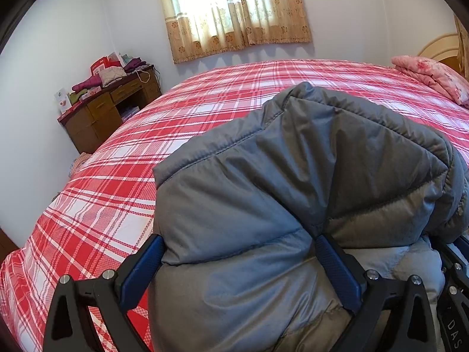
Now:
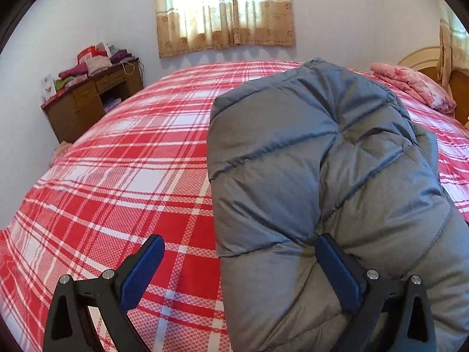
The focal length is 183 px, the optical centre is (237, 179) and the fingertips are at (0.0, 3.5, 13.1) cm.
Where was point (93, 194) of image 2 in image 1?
[87, 236]
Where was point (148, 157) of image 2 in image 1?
[137, 197]
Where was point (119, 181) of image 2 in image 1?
[108, 225]
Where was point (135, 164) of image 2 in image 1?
[123, 205]
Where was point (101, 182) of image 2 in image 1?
[93, 223]
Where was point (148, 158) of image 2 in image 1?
[136, 199]
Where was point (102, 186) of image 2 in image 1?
[94, 228]
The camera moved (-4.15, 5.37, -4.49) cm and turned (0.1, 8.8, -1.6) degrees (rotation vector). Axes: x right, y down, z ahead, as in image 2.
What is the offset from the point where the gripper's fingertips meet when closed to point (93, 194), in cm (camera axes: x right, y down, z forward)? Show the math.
In image 1: (87, 236)
Lens distortion: too large to triangulate
Depth by eye: about 19.2 cm
Right of the camera: about -19.8 cm
Down from the camera: about 2.0 cm
From the fingertips = (right, down, depth) - fingertips = (-19.8, 2.0, 19.2) - (0.0, 3.5, 13.1) = (-19.8, -1.5, 6.1) cm
Between the fingers? no
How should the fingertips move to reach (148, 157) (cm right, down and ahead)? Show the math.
In image 1: (137, 197)
Lens distortion: too large to triangulate
Depth by eye: about 24.1 cm
Right of the camera: about -12.9 cm
Down from the camera: about -3.1 cm
From the fingertips = (right, down, depth) - fingertips = (-12.9, -3.1, 24.1) - (0.0, 3.5, 13.1) = (-12.9, -6.6, 11.0) cm
Between the fingers? no
